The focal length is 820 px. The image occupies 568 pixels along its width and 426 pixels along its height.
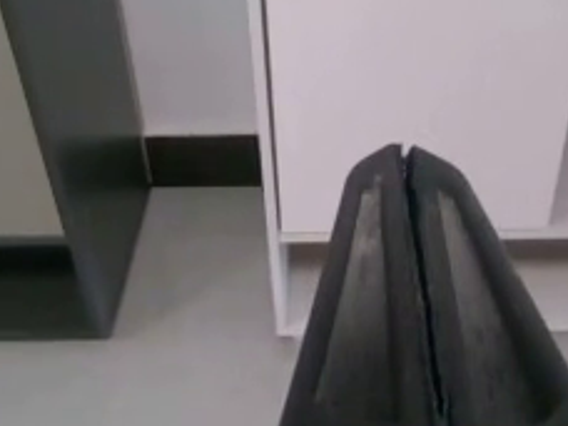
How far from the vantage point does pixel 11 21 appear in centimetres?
59.2

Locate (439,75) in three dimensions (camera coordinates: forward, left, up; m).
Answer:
(0.607, -0.114, 0.101)

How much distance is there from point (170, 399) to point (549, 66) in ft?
1.42

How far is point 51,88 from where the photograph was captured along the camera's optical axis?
0.66 metres

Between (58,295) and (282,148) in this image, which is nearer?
(282,148)

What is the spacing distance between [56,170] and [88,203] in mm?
80

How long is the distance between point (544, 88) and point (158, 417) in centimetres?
43.1

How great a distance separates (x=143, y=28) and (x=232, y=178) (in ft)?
0.66

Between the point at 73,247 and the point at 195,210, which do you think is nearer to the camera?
the point at 73,247

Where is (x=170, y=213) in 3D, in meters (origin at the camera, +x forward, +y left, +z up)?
(0.941, 0.128, 0.000)

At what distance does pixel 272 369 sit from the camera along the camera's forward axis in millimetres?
774

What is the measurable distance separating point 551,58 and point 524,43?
25 millimetres

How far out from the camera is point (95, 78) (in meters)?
0.77

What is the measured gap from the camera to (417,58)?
23.58 inches

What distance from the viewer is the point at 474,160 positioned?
0.66 metres

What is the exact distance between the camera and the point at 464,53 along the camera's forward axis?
1.950 feet

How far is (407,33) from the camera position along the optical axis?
58.7 cm

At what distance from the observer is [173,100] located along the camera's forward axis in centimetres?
92.8

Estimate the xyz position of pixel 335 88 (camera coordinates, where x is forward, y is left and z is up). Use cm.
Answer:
(61.7, -3.7, 9.3)

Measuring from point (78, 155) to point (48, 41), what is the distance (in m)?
0.11
